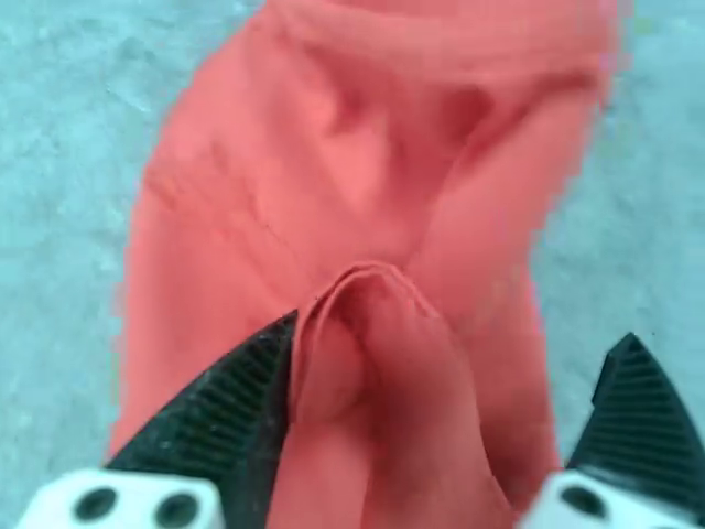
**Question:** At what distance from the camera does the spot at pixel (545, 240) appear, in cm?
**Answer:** ~16.5 centimeters

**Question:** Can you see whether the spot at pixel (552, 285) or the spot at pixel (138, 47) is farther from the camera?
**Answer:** the spot at pixel (552, 285)

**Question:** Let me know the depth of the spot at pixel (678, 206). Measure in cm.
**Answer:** ~16.5 centimeters

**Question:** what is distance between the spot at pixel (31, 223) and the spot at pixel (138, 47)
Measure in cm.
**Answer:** ~5.9 centimeters

